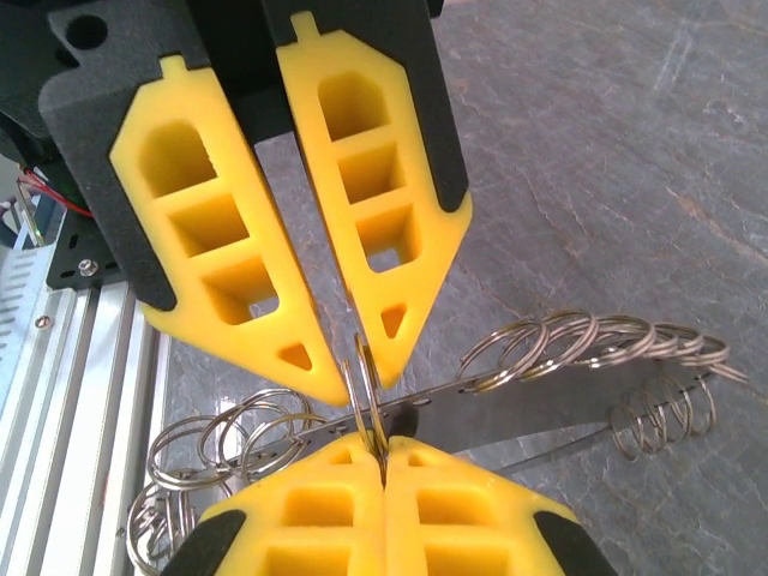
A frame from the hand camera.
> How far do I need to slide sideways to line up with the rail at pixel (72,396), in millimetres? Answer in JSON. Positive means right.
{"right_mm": -213}
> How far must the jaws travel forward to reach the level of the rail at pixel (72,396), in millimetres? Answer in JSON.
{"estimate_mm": 179}
